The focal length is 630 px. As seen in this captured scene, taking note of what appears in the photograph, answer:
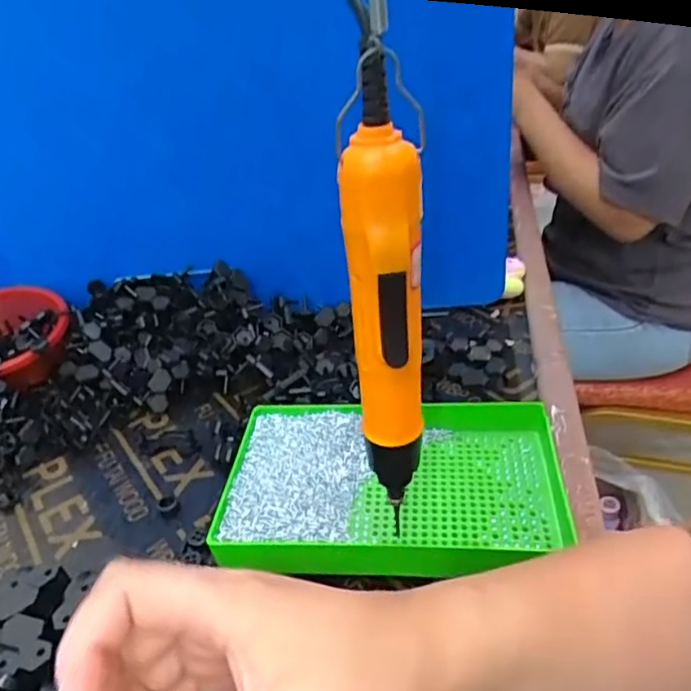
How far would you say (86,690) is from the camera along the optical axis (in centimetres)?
19.0

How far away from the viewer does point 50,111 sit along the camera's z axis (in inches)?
23.14

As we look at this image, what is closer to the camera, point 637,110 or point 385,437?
point 385,437

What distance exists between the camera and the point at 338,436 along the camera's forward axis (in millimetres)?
511

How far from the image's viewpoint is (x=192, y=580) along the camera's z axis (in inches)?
8.21

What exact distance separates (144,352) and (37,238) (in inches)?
7.29

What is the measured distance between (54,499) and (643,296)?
2.940ft

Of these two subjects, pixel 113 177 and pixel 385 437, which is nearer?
pixel 385 437

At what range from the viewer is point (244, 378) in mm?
643

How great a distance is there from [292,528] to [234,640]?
0.238m

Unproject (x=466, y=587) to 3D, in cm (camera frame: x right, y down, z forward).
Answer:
(5.2, 10.3, 26.7)

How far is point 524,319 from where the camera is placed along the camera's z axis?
691 millimetres

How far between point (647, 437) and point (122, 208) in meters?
0.884

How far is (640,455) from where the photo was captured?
1061 millimetres

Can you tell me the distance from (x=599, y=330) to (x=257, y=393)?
0.638 meters

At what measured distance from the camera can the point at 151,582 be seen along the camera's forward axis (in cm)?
20.4

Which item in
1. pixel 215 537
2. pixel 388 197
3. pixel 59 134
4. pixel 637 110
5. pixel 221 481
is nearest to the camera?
pixel 388 197

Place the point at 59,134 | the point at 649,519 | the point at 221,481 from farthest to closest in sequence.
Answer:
1. the point at 649,519
2. the point at 59,134
3. the point at 221,481

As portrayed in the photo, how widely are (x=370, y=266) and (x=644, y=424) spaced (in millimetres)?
922

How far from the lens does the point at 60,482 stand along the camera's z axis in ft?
1.788

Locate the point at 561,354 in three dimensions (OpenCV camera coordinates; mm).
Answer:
(214, 9, 619)

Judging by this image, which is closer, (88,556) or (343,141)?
(343,141)

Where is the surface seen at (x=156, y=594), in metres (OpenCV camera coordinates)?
(-0.061, 0.081, 0.202)
